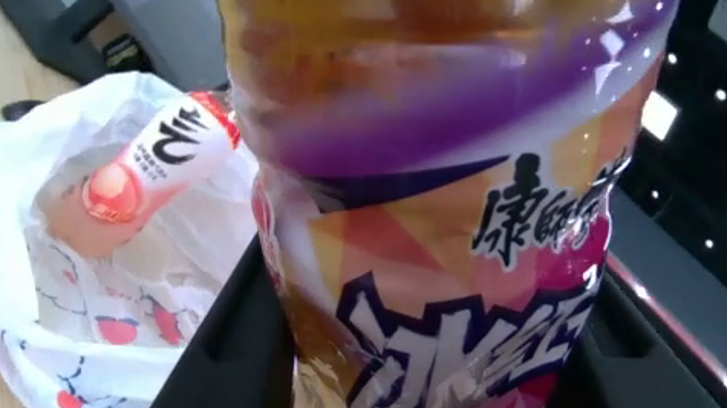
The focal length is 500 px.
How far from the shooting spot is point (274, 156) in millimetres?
67

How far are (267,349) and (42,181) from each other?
1.155 ft

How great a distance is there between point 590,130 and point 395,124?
24mm

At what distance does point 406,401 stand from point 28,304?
30.1 centimetres

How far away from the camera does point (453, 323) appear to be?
0.228 feet

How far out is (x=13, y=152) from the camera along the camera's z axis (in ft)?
1.062

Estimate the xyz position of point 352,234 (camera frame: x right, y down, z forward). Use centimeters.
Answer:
(-0.2, 0.4, 6.7)

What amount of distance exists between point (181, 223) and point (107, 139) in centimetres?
13.1

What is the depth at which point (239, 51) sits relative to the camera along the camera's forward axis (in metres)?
0.064

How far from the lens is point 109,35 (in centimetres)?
82.1

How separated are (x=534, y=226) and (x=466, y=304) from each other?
0.046ft

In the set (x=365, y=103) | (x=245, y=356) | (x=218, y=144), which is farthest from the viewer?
(x=218, y=144)

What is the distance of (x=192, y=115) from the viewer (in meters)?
0.399

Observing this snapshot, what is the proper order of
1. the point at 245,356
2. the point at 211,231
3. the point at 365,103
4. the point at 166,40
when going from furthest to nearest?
the point at 166,40 → the point at 211,231 → the point at 245,356 → the point at 365,103

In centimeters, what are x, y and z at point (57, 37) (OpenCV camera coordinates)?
(-42.9, -23.3, 71.6)

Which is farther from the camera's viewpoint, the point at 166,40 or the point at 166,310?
the point at 166,40

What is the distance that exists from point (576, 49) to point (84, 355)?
0.286m

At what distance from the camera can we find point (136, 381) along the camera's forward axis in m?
0.275

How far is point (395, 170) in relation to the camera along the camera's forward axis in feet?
0.200

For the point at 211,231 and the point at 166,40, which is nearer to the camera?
the point at 211,231

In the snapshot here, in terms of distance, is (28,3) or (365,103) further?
(28,3)

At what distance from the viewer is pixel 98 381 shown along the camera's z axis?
0.888ft

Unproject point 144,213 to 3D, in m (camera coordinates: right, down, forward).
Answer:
(-0.182, 0.008, 0.419)
